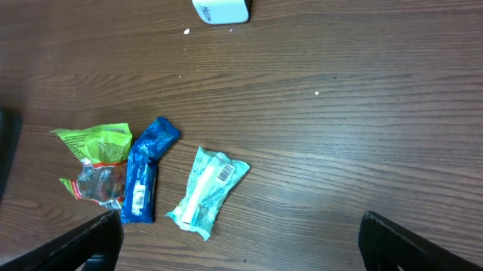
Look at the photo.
Is the teal packet at (x=219, y=172) right of the gripper or left of it?
Answer:
Left
In this wrist-cam shot, is the white barcode scanner at (x=220, y=14) on the left or the right side of the fingers?
Answer:
Left
